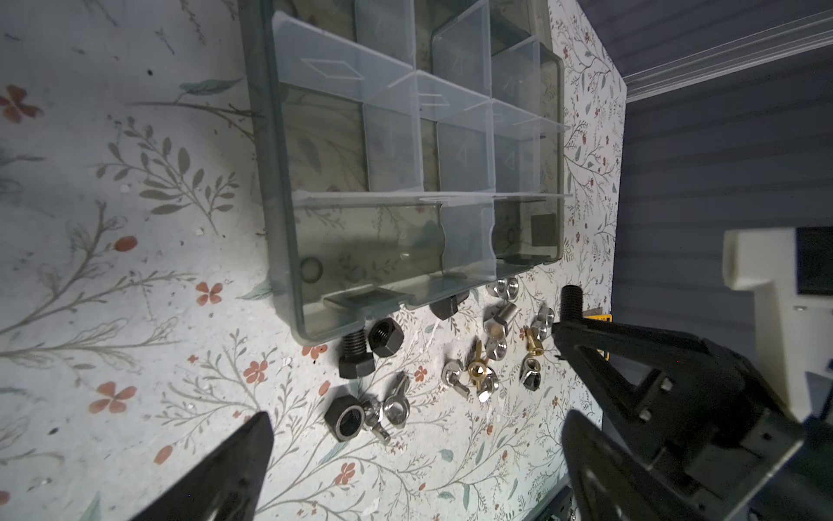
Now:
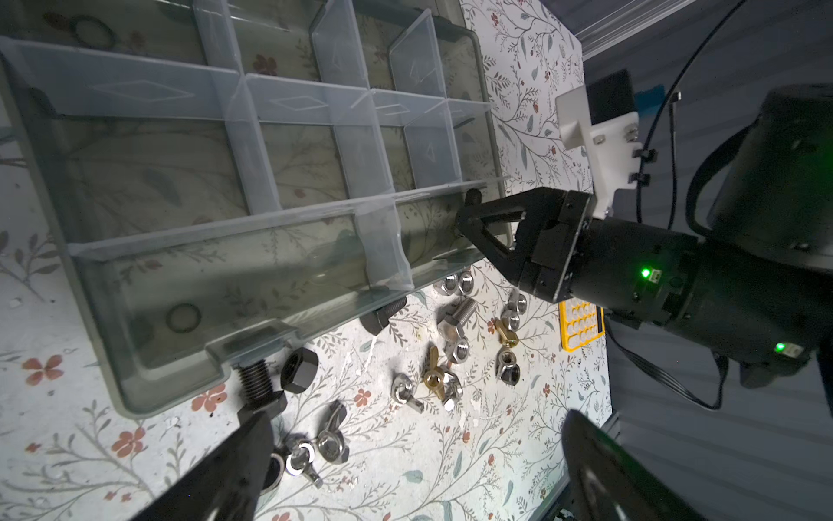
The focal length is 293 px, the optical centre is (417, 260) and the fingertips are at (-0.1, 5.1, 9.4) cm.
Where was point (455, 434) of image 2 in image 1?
[482, 425]
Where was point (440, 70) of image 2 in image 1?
[538, 90]
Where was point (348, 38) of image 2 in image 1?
[478, 49]
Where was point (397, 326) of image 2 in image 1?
[454, 316]
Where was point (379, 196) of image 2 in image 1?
[478, 193]
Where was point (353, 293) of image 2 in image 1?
[425, 277]
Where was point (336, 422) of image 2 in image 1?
[403, 390]
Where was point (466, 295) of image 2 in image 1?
[510, 299]
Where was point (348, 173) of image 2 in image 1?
[441, 170]
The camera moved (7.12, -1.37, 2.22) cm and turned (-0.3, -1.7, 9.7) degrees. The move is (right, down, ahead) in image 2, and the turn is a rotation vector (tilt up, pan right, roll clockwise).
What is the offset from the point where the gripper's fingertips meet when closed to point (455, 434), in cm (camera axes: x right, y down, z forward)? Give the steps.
In image 1: (482, 425)
Lens distortion: small
Corrected for the turn = (482, 425) rotated by (0.3, 1.7, -9.7) degrees = (518, 410)
Parallax in x = 518 − 455 = 63 px
Pixels from centre = 518 − 417 = 101 px
Depth = (focal length × move right − pixels from centre × move ahead) ÷ parallax = (293 × 7.12 − 101 × 2.22) ÷ 63 = (2086.16 − 224.22) ÷ 63 = 1861.94 ÷ 63 = 29.6 cm
Right of the camera ≈ 3.9 cm
Down from the camera ≈ 16.4 cm
From the fingertips = (right, down, depth) − fingertips = (3.9, 16.4, 29.6) − (-0.1, 5.1, 9.4) = (4.0, 11.3, 20.2) cm
Between the fingers? no
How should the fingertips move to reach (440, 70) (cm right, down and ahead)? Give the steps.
In image 1: (538, 90)
Lens distortion: small
Corrected for the turn = (538, 90) rotated by (0.3, 1.7, -9.7) degrees = (518, 67)
Parallax in x = 518 − 440 = 78 px
Pixels from centre = 518 − 417 = 101 px
Depth = (focal length × move right − pixels from centre × move ahead) ÷ parallax = (293 × 7.12 − 101 × 2.22) ÷ 78 = (2086.16 − 224.22) ÷ 78 = 1861.94 ÷ 78 = 23.9 cm
Right of the camera ≈ 1.9 cm
Down from the camera ≈ -14.5 cm
From the fingertips = (right, down, depth) − fingertips = (1.9, -14.5, 23.9) − (-0.1, 5.1, 9.4) = (2.0, -19.6, 14.5) cm
Between the fingers? no
